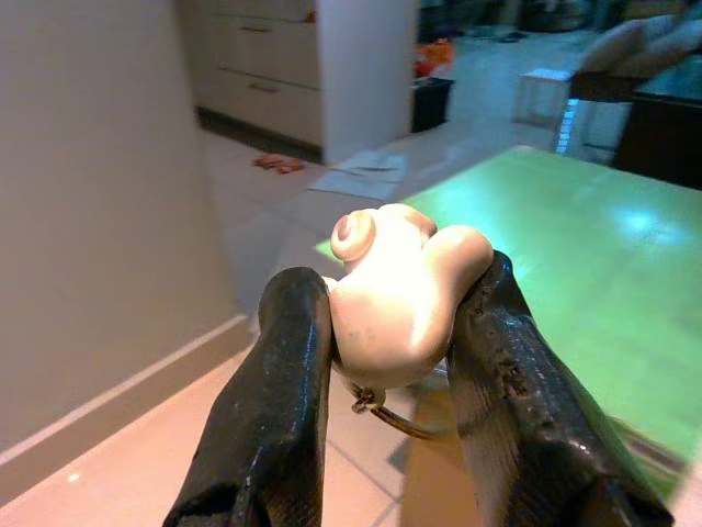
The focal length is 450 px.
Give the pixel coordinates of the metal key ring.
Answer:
(386, 414)

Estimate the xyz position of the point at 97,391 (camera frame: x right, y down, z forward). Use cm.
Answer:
(-51.1, 25.6, 87.3)

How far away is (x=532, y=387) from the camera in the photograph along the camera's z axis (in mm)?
61

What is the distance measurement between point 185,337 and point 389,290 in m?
0.985

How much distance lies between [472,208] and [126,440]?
0.830 m

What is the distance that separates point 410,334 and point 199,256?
91.1 cm

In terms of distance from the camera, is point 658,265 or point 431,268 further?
point 658,265

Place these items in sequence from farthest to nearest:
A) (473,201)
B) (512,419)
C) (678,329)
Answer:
1. (473,201)
2. (678,329)
3. (512,419)

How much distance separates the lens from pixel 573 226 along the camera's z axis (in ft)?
1.623

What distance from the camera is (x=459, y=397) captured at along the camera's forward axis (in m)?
0.080

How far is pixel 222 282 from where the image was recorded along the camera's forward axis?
3.275ft

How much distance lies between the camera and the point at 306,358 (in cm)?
6.7

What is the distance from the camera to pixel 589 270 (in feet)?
1.391

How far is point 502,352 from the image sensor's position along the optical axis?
0.221 feet

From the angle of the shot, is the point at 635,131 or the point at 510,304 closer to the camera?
the point at 510,304

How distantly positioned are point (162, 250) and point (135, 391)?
1.009 feet

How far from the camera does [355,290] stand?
89mm

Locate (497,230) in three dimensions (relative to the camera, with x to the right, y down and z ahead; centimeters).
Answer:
(15.4, -3.4, 48.4)
